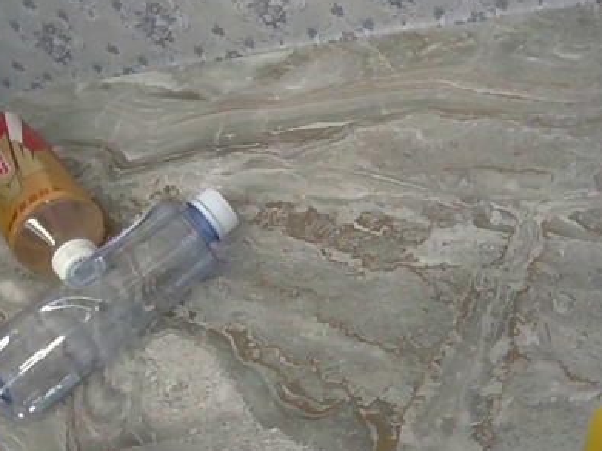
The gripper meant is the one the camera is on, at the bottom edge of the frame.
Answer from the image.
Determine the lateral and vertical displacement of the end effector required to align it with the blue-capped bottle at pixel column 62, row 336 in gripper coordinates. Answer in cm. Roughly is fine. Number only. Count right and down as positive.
(-13, 14)

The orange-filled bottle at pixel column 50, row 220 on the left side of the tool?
yes

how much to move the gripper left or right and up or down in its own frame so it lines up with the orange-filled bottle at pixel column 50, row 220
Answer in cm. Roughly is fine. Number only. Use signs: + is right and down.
(-15, 10)

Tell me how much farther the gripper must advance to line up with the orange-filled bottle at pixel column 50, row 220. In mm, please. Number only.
291

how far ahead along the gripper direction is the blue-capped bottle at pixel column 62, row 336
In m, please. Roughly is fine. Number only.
0.22

